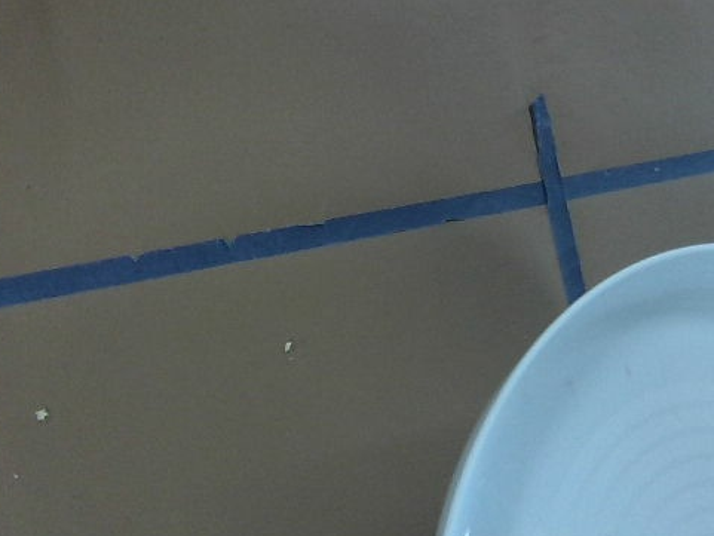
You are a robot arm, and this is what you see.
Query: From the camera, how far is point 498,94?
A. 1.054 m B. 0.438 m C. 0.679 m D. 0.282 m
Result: D.
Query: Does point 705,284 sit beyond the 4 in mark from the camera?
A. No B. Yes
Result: B.
